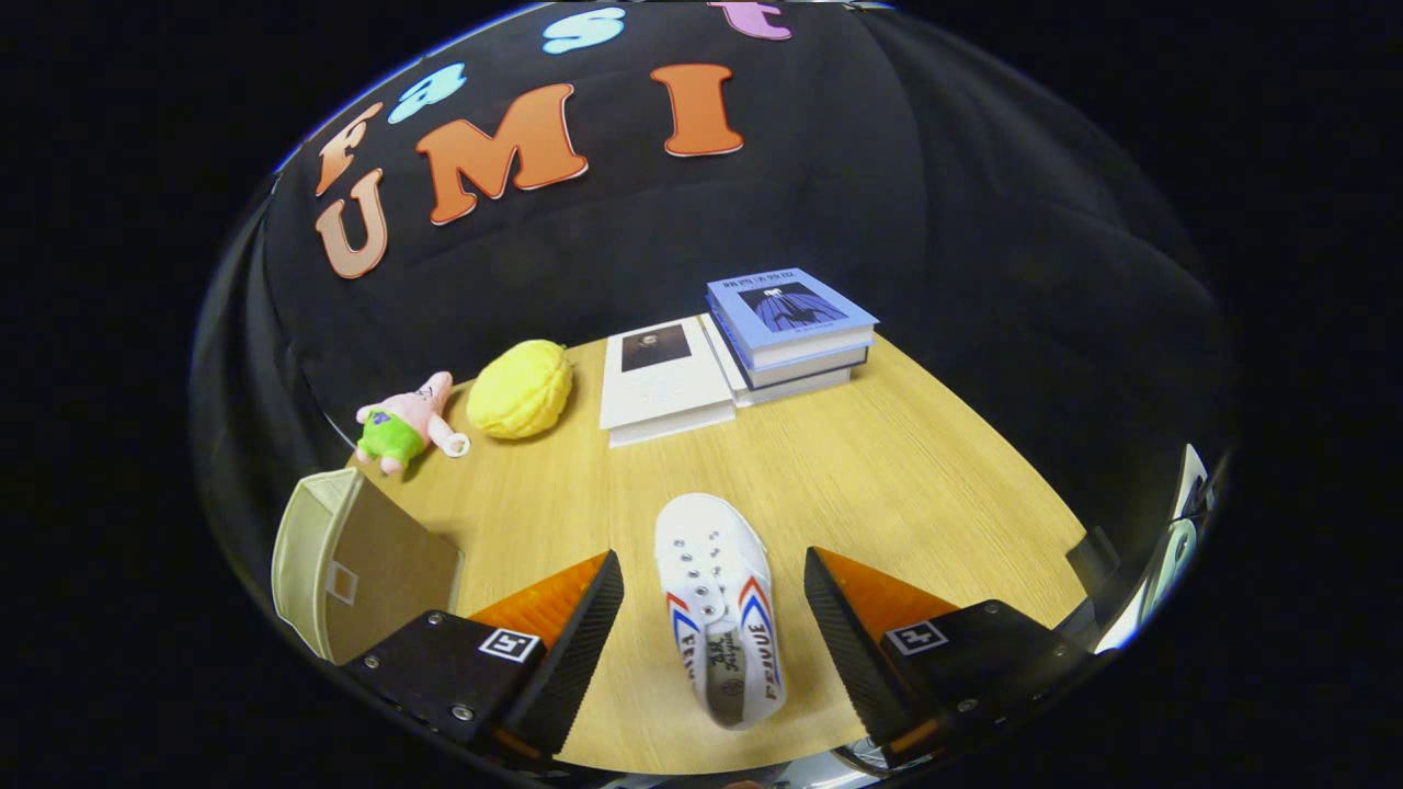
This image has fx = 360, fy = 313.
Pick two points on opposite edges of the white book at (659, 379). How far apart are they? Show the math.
True size ≈ 16.3 cm
Edge pixels: (602, 394), (719, 365)
Apparent size = √((719 − 602)² + (394 − 365)²) = 121 px
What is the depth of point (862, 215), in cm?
64.9
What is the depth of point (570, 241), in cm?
61.5
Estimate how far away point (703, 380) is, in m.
0.454
